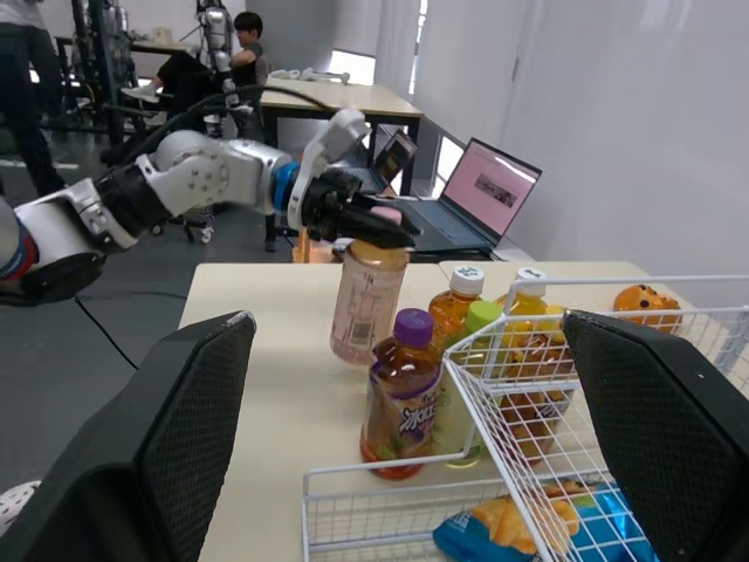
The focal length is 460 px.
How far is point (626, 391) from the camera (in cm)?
7.9
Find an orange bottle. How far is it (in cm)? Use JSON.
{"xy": [448, 307], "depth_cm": 42.8}
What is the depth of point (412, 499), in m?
0.383
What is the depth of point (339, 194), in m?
0.394
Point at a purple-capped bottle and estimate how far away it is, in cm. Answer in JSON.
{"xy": [404, 374], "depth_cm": 34.8}
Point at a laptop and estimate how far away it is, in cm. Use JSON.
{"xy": [487, 190], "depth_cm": 122.6}
